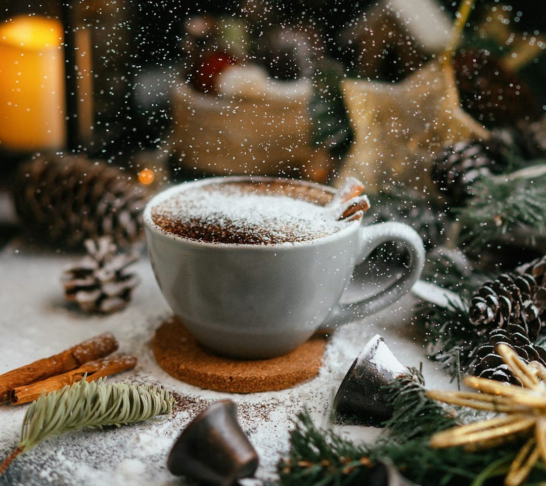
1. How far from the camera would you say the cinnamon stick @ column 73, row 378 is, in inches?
15.4
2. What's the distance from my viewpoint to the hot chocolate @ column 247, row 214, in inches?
15.5
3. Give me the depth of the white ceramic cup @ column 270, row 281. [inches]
14.6
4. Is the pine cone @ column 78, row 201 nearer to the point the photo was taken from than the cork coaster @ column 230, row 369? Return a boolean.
false
